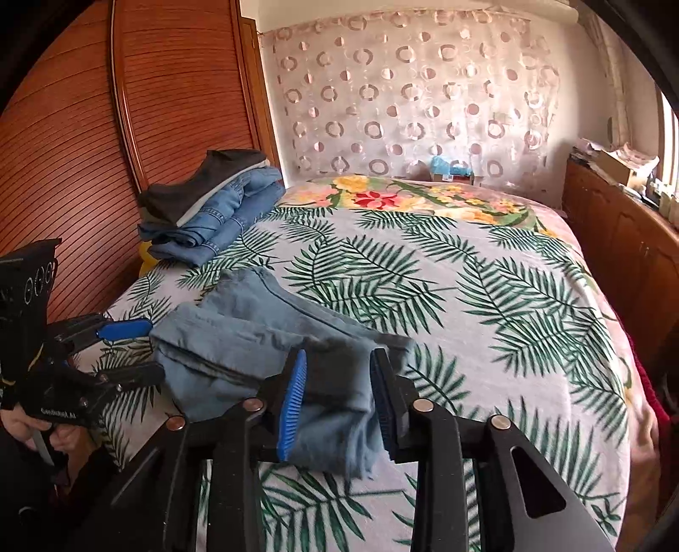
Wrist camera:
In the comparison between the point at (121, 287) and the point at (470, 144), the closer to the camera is the point at (121, 287).
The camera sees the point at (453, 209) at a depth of 99.6 cm.
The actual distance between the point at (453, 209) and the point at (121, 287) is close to 132.5 cm.
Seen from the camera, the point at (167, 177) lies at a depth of 77.9 cm.
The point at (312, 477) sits 13.9 cm from the camera.
